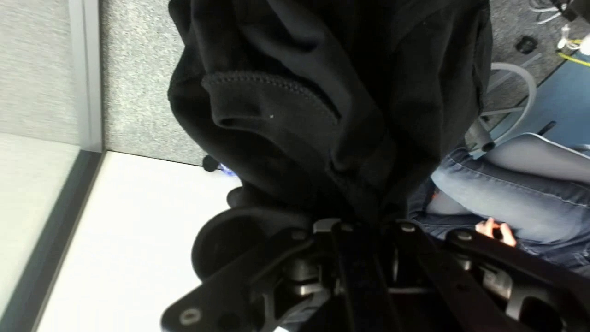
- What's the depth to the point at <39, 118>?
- 147.6 cm.
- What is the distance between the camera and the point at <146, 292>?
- 135.4 cm.
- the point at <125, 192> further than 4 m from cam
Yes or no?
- No.
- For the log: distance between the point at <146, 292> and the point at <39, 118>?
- 89.2 cm.
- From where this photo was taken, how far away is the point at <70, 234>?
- 140.1 cm.
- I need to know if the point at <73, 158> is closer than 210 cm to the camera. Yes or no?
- Yes.
